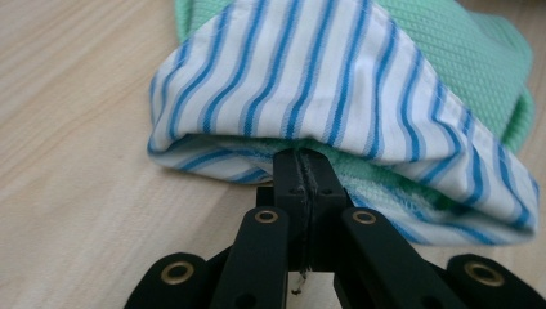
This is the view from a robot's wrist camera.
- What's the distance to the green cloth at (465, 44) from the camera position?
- 115 mm
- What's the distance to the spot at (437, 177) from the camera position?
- 84 mm
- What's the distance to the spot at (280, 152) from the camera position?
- 94 mm
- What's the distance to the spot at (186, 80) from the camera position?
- 95 mm
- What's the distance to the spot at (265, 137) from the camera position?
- 85 mm
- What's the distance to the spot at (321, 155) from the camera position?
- 92 mm
